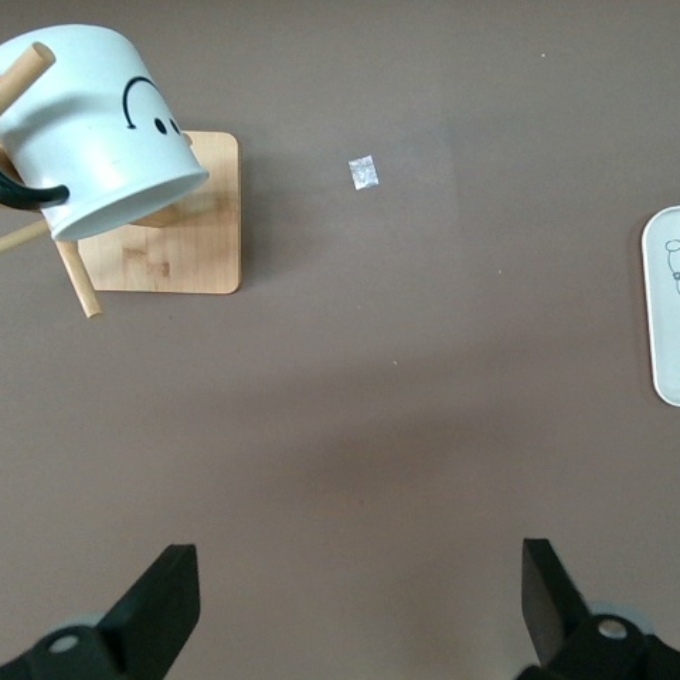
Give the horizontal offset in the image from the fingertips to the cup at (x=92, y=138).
14.0 centimetres to the left.
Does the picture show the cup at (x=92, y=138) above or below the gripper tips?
In the picture, the cup at (x=92, y=138) is above the gripper tips.
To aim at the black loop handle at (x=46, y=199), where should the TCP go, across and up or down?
16.1 centimetres to the left and 12.4 centimetres up, roughly.
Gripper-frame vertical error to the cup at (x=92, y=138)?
Target offset 15.5 centimetres up.
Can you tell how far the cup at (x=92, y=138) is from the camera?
It's 26.7 centimetres away.
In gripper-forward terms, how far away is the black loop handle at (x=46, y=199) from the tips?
Approx. 11.1 centimetres.
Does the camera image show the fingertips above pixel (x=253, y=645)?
Yes.
